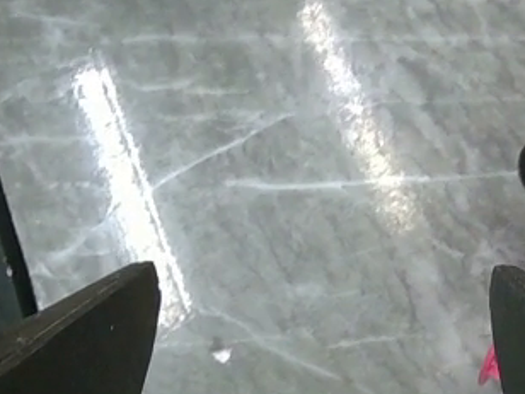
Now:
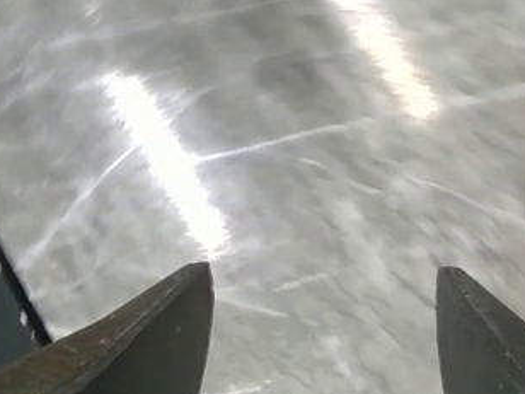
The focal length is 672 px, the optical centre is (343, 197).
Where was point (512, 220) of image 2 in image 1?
out of view
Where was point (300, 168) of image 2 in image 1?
[378, 215]
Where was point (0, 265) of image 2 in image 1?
[12, 266]
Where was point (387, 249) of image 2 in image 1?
[462, 321]
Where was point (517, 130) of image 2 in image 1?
out of view
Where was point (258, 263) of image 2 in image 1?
[314, 312]
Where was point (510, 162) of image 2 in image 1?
out of view
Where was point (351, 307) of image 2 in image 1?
[413, 380]
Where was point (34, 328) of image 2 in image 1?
hidden
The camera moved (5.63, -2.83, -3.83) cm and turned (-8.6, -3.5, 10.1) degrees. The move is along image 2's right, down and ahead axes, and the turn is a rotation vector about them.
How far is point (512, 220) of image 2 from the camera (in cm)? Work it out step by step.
In image 1: out of view, so can't triangulate
Estimated depth ≈ 34.2 cm
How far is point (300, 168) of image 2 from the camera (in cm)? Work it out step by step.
In image 1: (378, 215)
Lens distortion: small
With the camera's turn undone = (378, 215) rotated by (8.6, 3.5, -10.1) degrees = (413, 104)
Parallax in x = 413 - 300 = 113 px
Pixels from centre = 413 - 343 = 70 px
Depth = (focal length · move right - pixels from centre · move ahead) / parallax = (672 · 5.63 - 70 · (-3.83)) / 113 = (3783.36 - (-268.1)) / 113 = 4051.46 / 113 = 35.9 cm
